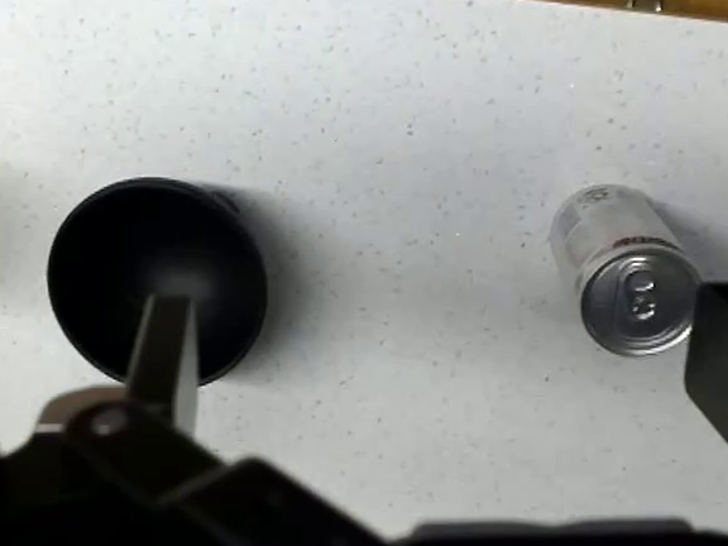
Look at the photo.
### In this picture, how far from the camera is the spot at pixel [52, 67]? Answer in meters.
0.513 m.

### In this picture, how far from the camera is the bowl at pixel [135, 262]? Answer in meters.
0.529 m.

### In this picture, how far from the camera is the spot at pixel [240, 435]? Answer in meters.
0.587 m.

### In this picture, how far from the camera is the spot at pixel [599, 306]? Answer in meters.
0.433 m.

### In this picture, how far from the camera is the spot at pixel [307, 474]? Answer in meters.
0.594 m.

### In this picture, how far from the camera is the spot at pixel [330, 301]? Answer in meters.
0.554 m.

